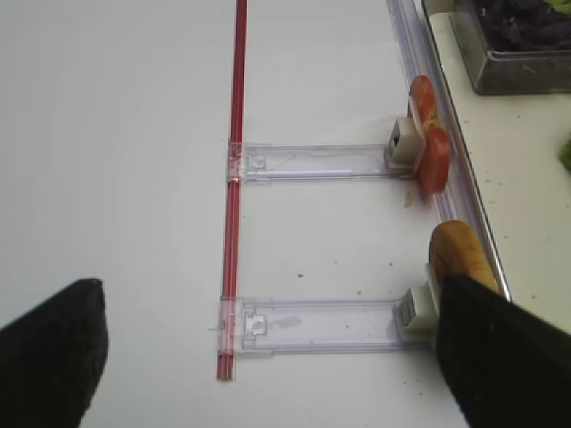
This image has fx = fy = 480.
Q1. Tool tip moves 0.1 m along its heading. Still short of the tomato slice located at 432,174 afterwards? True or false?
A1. True

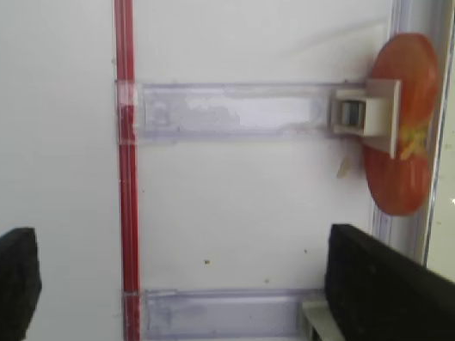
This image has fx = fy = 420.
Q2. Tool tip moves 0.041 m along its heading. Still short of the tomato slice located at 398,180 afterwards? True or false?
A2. True

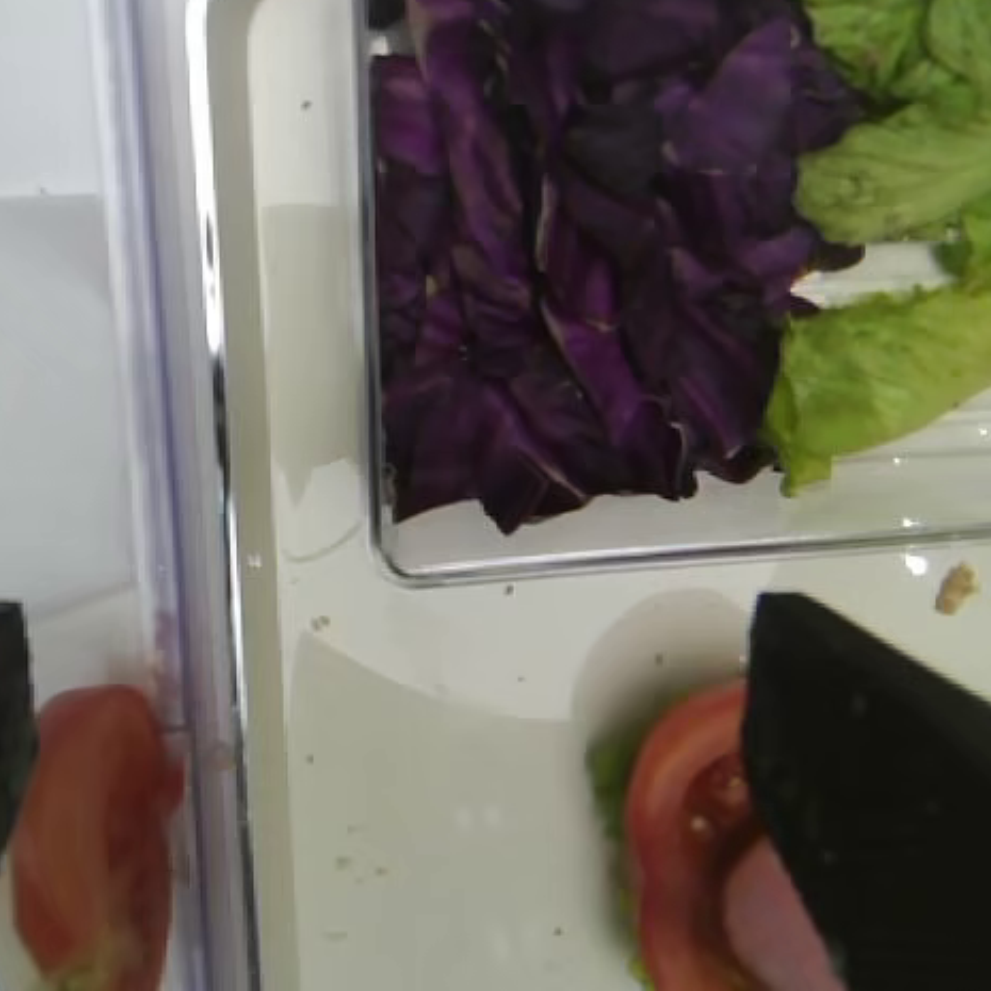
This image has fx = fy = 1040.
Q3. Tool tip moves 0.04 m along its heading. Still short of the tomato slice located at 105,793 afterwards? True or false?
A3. True

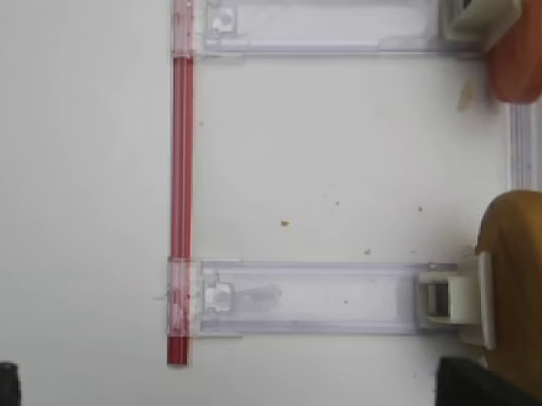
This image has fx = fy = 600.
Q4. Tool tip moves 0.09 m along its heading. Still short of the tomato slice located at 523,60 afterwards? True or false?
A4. True

